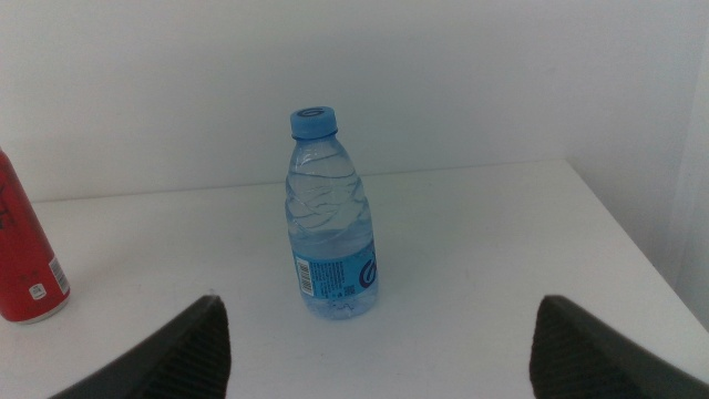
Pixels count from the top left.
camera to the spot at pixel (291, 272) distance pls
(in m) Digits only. 0.465
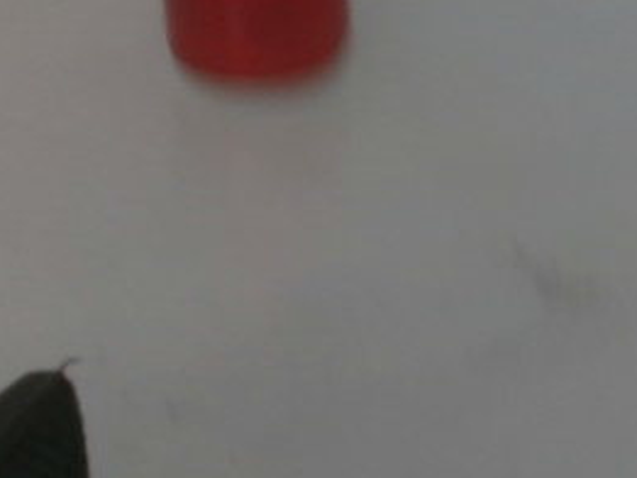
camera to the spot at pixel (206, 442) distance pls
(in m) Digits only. 0.236
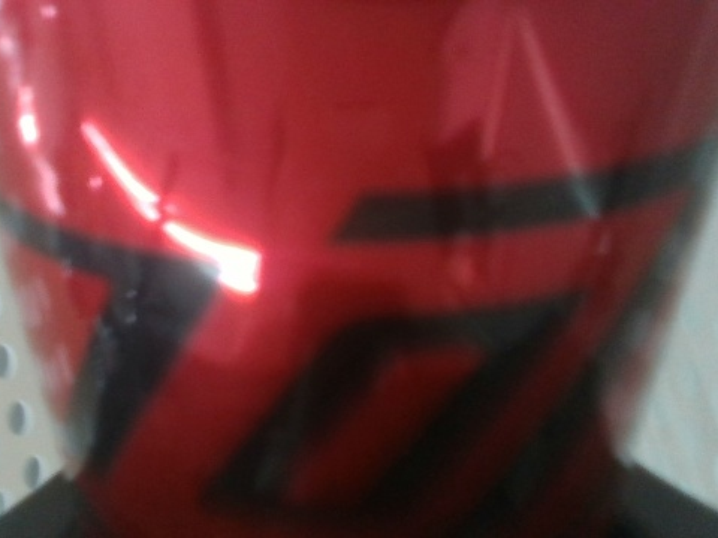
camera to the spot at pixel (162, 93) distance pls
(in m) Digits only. 0.163
